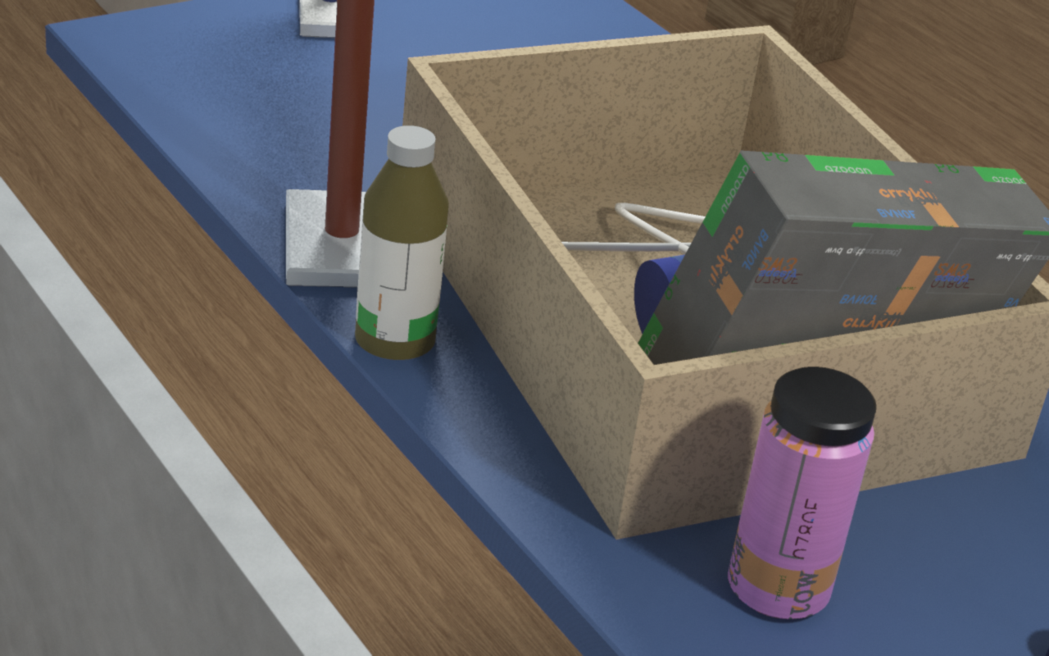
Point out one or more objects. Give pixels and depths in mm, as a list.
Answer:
- jar (801, 492): 1024 mm

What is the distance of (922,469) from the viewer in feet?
3.941

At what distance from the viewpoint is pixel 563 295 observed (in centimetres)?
114.8

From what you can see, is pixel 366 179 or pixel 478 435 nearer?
pixel 478 435

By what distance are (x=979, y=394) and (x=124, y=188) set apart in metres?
2.202

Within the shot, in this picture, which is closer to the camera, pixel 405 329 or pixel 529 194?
pixel 405 329

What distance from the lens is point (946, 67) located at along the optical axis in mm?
3870

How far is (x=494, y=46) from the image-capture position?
165.1cm

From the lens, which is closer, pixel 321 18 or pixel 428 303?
pixel 428 303

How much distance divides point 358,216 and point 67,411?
56.9 centimetres

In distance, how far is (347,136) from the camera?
129.3cm

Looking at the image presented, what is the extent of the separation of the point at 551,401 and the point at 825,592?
220 millimetres

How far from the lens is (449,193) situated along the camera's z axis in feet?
4.299

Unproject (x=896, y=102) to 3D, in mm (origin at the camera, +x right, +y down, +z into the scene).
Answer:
(737, -448, 3715)

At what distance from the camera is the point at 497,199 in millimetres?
1229

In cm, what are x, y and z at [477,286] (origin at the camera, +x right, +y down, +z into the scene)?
(-3.2, -2.8, 128.5)

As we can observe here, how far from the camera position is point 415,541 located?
2495 mm

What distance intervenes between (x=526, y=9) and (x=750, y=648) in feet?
2.695
